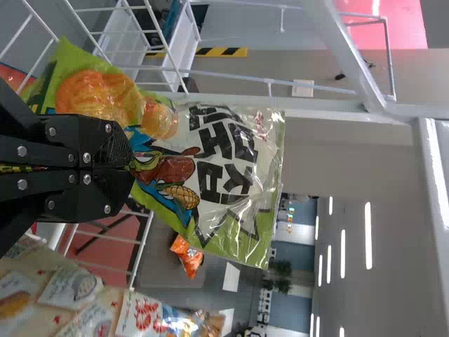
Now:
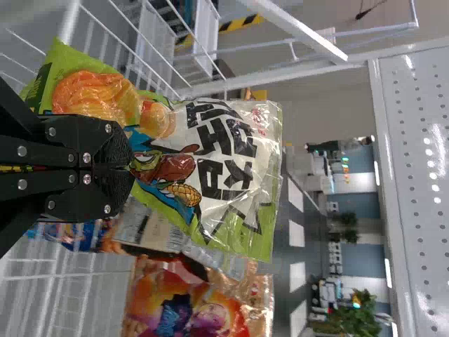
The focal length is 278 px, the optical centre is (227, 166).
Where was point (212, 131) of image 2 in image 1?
moved
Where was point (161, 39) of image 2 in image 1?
[131, 44]
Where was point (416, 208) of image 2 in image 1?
out of view
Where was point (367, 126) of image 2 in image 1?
[326, 185]
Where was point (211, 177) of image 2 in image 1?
moved
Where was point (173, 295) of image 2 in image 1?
out of view
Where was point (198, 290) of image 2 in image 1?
out of view
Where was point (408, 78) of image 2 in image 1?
out of view
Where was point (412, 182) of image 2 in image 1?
out of view
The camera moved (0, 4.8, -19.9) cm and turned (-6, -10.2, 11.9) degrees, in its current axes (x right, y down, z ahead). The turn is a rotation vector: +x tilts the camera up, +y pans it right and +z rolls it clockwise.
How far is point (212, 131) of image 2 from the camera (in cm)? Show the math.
Same point in image 1: it moved, so can't triangulate
Depth by eye ≈ 19.5 cm
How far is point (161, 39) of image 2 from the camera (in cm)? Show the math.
Same point in image 1: (131, 44)
Lens distortion: small
Without the rotation = (131, 44) rotated by (6, 10.2, -11.9) degrees = (155, 33)
Disparity in x = 155 − 161 = -6 px, too small to triangulate
Depth by eye ≈ 195.5 cm
